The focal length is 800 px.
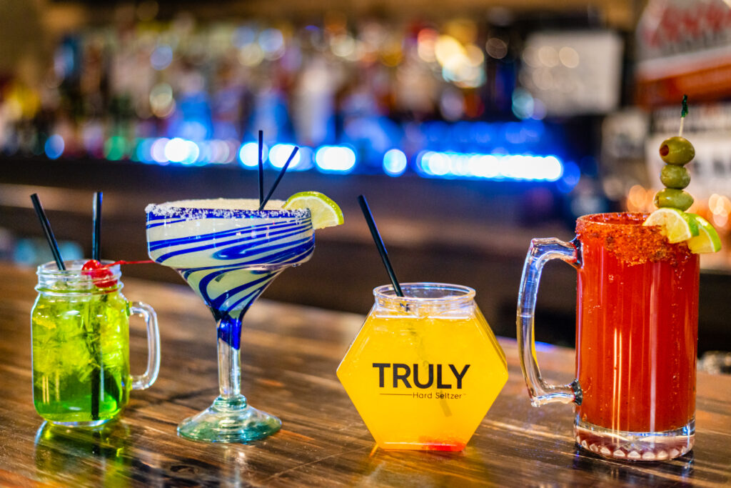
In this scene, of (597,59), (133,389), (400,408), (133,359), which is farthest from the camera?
(597,59)

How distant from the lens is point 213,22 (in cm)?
454

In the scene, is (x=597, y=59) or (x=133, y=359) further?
(x=597, y=59)

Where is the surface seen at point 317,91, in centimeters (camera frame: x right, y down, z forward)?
(-23, -74, 386)

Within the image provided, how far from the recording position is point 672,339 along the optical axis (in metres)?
0.77

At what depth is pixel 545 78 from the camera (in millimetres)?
3434

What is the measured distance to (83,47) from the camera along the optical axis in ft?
16.1

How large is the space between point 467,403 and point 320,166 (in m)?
3.02

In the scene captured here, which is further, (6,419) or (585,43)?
(585,43)

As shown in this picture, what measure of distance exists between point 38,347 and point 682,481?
2.20 feet

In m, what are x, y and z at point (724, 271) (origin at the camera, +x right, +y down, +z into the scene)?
(1.07, 0.08, 2.37)

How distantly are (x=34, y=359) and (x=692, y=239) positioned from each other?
695 millimetres

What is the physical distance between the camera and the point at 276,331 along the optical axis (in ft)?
4.45

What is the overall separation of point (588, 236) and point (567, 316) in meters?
2.10

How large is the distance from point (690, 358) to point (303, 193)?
43 cm

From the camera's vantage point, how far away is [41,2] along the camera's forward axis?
17.3 feet

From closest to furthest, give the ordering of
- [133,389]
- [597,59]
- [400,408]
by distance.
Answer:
[400,408], [133,389], [597,59]

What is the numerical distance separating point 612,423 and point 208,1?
167 inches

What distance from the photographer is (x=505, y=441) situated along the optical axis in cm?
83

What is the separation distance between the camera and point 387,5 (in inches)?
160

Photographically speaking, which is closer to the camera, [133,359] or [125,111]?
[133,359]

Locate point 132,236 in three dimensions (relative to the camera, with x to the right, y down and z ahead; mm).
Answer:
(-1250, -38, 4270)

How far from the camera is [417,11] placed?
157 inches
